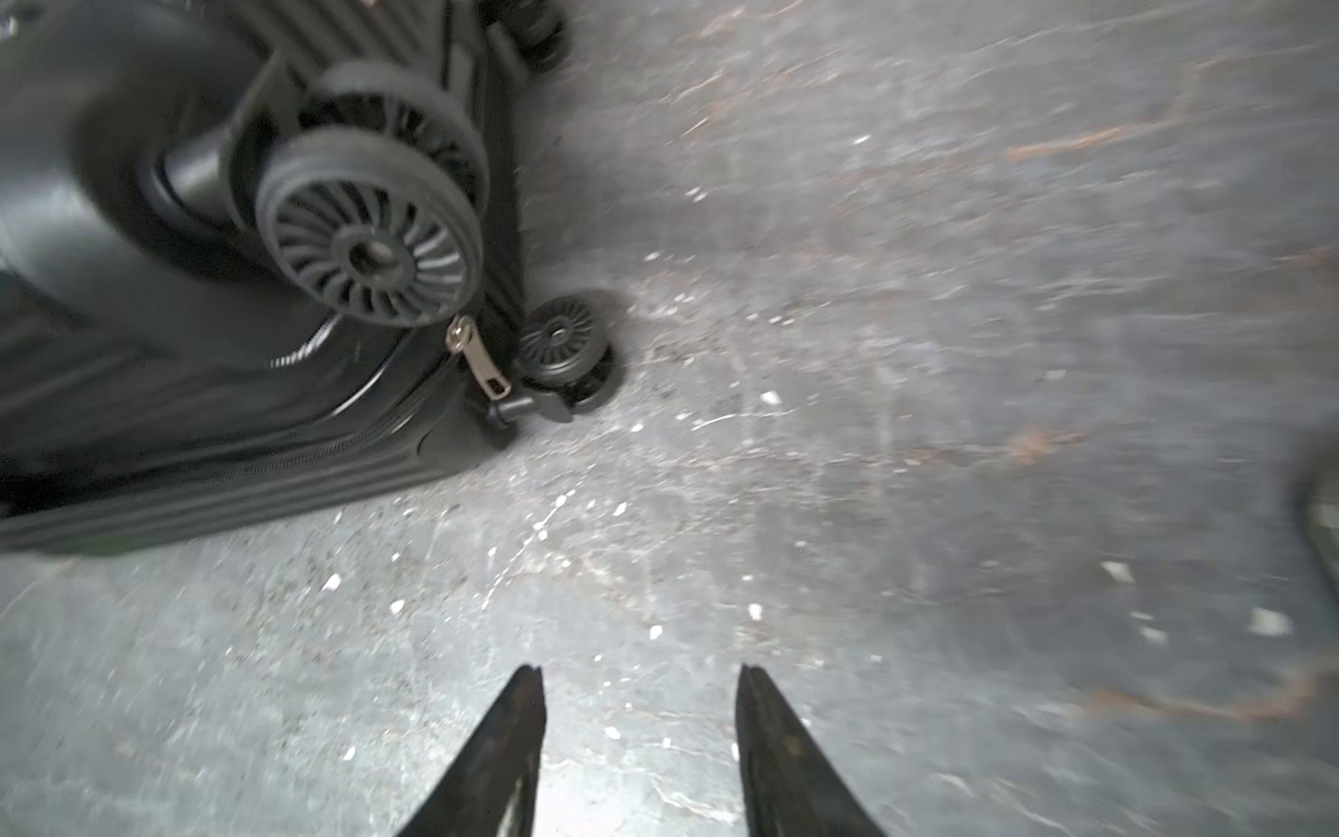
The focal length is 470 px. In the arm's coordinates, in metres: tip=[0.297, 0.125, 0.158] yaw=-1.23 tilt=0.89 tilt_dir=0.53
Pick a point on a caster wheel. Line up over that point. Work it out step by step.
Caster wheel: pixel (365, 219)
Where the gripper would land: (722, 656)
Gap right in the picture ≈ -0.078 m
Gap up in the picture ≈ 0.108 m
Picture right, in the arm's axes = (cos(yaw), sin(yaw)) = (cos(-1.23), sin(-1.23)) = (0.334, -0.942)
Picture up, in the arm's axes = (-sin(yaw), cos(yaw)) = (0.942, 0.334)
Move = gap right · picture right + gap up · picture up = -0.078 · (0.334, -0.942) + 0.108 · (0.942, 0.334) = (0.076, 0.110) m
Goal = tip + move = (0.297, 0.125) + (0.076, 0.110) = (0.373, 0.235) m
Length of the move = √(0.076² + 0.110²) = 0.134 m
Already lined up (within 0.02 m)? 0.134 ≥ 0.02, so no
